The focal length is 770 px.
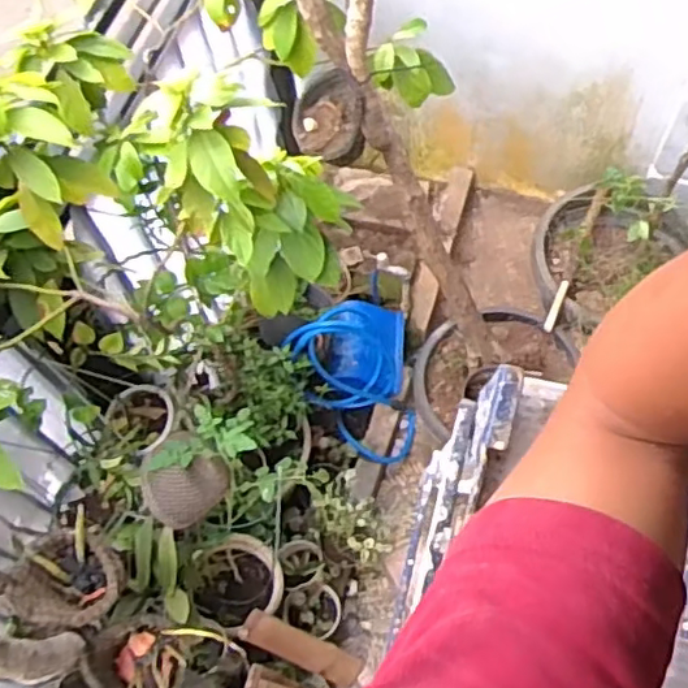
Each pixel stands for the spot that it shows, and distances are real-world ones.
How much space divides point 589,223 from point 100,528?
5.281 feet

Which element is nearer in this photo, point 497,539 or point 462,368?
point 497,539

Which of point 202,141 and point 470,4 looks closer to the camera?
point 202,141

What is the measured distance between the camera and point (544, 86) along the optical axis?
246.3 centimetres

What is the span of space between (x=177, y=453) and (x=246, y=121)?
50.03 inches

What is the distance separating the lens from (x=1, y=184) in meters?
1.26

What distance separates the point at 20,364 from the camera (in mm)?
1531

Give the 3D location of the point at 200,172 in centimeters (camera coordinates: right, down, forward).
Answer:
(-19.2, -23.1, 107.1)

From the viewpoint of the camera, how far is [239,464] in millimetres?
1894

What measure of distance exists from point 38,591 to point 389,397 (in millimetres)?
1389

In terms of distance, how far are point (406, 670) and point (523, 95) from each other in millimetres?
2501

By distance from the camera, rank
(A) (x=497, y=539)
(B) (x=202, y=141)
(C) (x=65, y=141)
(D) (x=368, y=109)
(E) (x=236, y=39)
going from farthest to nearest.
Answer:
(E) (x=236, y=39)
(D) (x=368, y=109)
(C) (x=65, y=141)
(B) (x=202, y=141)
(A) (x=497, y=539)

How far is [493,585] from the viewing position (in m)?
0.23

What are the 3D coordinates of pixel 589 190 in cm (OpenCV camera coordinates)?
(77.1, -47.8, 241.2)

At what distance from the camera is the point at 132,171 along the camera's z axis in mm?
1569

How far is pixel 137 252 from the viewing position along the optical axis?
1890 mm

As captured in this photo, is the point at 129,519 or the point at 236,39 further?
the point at 236,39

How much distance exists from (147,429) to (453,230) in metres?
1.40

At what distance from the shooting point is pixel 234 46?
6.823 ft

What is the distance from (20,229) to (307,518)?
1253 millimetres

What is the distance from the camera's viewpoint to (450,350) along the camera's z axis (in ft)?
7.53

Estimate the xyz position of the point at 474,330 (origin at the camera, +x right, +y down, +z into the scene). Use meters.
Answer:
(0.344, -0.033, 2.030)

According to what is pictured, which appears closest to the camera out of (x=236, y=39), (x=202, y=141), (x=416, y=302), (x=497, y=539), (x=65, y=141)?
(x=497, y=539)
